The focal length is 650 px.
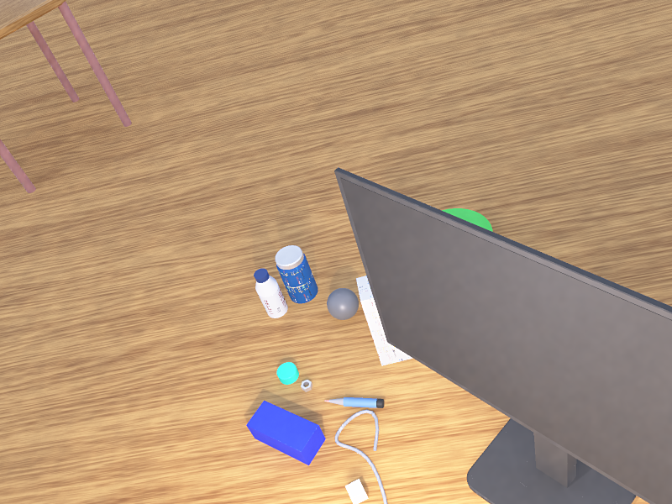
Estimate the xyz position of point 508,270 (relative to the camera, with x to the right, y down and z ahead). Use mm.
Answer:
(193, 20, 731)

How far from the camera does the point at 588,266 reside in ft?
4.32

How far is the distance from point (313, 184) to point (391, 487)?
0.87m

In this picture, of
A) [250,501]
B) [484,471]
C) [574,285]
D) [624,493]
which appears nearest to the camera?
[574,285]

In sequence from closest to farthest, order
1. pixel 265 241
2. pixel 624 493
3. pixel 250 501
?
pixel 624 493
pixel 250 501
pixel 265 241

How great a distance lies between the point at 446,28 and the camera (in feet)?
7.05

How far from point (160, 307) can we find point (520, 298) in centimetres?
100.8

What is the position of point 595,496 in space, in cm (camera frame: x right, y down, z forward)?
(39.4, 37.2, 99.4)

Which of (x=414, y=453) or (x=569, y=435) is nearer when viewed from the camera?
(x=569, y=435)

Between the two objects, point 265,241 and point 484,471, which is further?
point 265,241

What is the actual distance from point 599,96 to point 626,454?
115.4cm

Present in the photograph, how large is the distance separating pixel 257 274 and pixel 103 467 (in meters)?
0.48

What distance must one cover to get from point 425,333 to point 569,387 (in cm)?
24.8

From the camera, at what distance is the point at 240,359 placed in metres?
1.37

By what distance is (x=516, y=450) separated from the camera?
1.07m

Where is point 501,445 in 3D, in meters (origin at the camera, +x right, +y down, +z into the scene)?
(0.275, 0.322, 1.087)

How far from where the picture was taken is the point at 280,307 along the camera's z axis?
55.49 inches

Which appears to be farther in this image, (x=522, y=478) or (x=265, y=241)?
(x=265, y=241)

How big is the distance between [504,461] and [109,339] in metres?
0.92

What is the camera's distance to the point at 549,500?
1007 millimetres

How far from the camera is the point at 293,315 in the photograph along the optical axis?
1418 millimetres

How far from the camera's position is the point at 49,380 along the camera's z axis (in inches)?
57.37

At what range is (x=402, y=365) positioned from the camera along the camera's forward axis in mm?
1258
